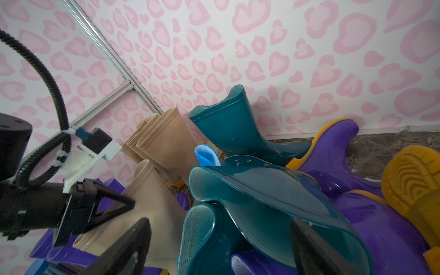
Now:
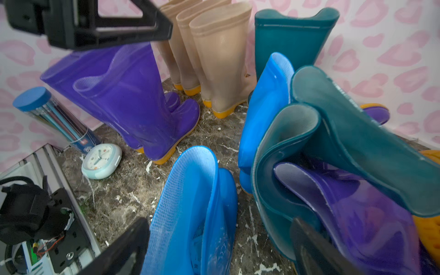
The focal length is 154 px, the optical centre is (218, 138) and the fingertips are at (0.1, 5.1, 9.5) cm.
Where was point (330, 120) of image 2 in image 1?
[226, 209]
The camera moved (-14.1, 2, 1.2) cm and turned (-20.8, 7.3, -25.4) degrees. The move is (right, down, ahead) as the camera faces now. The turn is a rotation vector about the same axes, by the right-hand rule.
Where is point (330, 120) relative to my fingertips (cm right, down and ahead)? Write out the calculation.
In image 1: (226, 209)
Lens distortion: small
Without the rotation = (226, 209) rotated by (20.8, -7.3, 25.4) degrees = (190, 143)
Parallax in x = 190 - 330 = -140 px
Pixels from centre = 190 - 218 = -28 px
Depth = (focal length * move right - pixels from centre * move ahead) / parallax = (154 * (-14.1) - (-28) * 1.2) / (-140) = (-2171.4 - (-33.6)) / (-140) = -2137.8 / (-140) = 15.3 cm
Right of the camera = (x - centre x) * depth / focal length = (330 - 218) * 15.3 / 154 = 11.1 cm
Down from the camera = (y - centre y) * depth / focal length = (120 - 138) * 15.3 / 154 = -1.8 cm
From the fingertips = (right, down, depth) - fingertips = (11.1, -1.8, 15.3) - (0.1, 5.1, 9.5) = (11.0, -6.9, 5.8) cm
Would closing now pinch that exact spot? no
